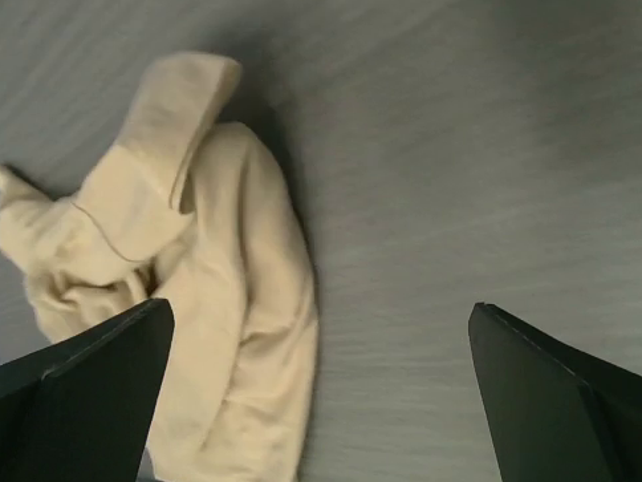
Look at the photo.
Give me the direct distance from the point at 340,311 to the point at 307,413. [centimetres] 8.9
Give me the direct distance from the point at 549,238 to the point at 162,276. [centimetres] 26.2
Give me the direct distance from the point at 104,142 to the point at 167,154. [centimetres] 15.3
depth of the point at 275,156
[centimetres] 26.7
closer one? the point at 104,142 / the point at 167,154 point at 167,154
